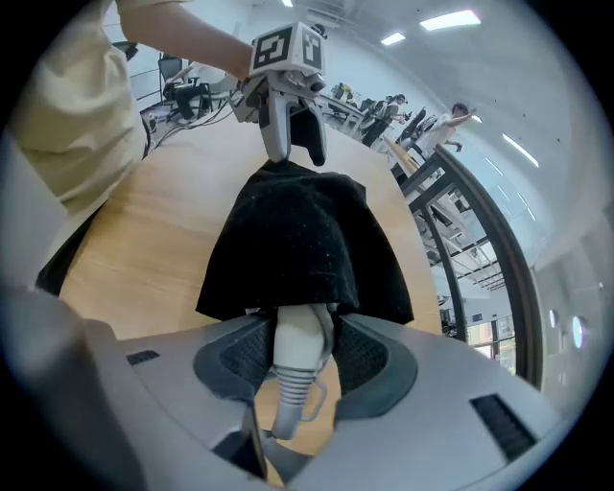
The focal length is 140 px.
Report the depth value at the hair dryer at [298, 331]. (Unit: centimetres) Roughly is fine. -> 9 cm
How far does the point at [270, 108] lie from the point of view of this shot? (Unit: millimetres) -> 125 mm
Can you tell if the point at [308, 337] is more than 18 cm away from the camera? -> no
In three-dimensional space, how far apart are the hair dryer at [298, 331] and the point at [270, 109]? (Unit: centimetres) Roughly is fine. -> 21 cm
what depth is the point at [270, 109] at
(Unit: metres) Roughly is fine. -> 0.13 m
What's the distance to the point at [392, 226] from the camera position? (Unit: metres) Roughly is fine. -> 0.37 m
